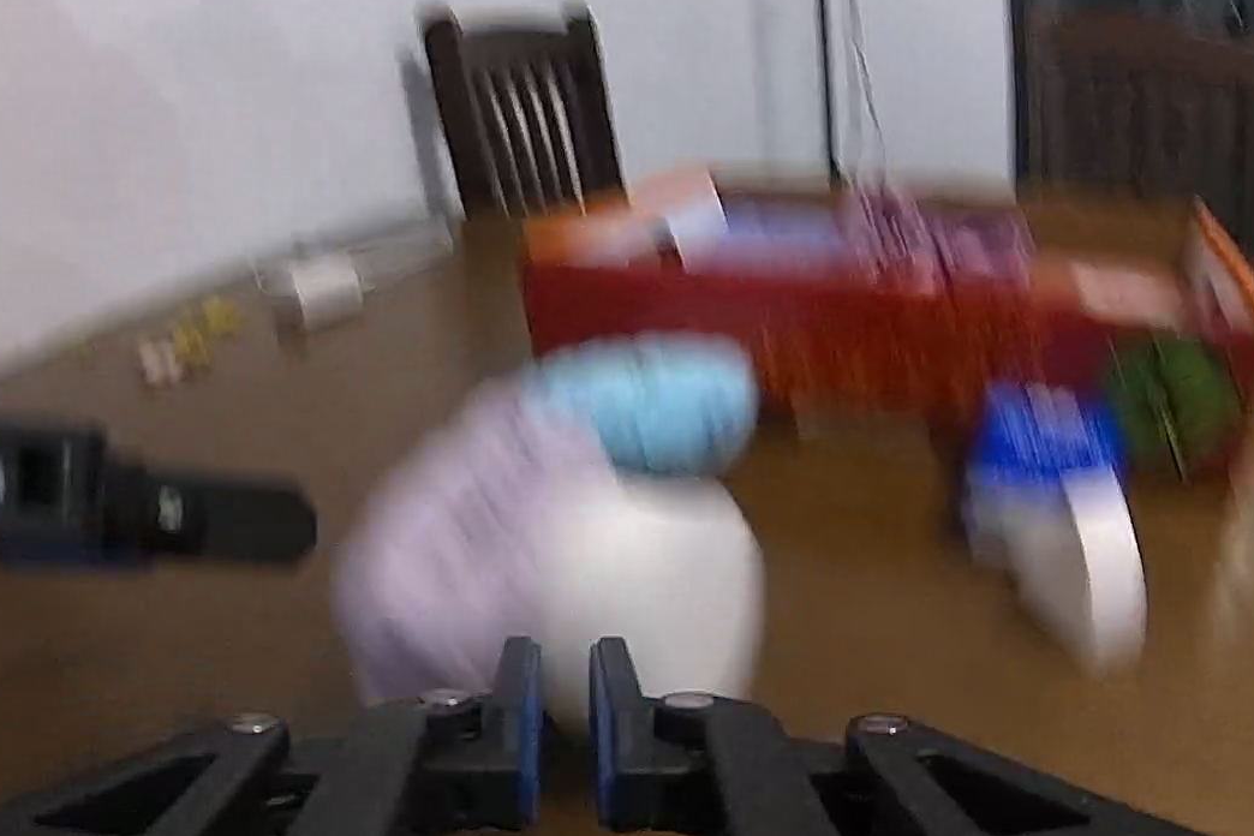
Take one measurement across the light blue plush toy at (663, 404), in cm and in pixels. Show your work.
Physical size ≈ 8.5 cm
Edge pixels: (532, 399), (757, 408)
Apparent size = √((757 - 532)² + (408 - 399)²) = 225 px
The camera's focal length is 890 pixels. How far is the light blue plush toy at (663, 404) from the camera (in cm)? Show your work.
Distance from the camera = focal length · physical size / apparent size = 890 · 8.5 / 225 = 33.6 cm
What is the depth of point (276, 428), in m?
0.423
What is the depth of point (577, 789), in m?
0.197
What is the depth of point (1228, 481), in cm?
26.8
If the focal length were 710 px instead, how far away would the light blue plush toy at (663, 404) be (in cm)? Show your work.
Distance from the camera = focal length · physical size / apparent size = 710 · 8.5 / 225 = 26.8 cm
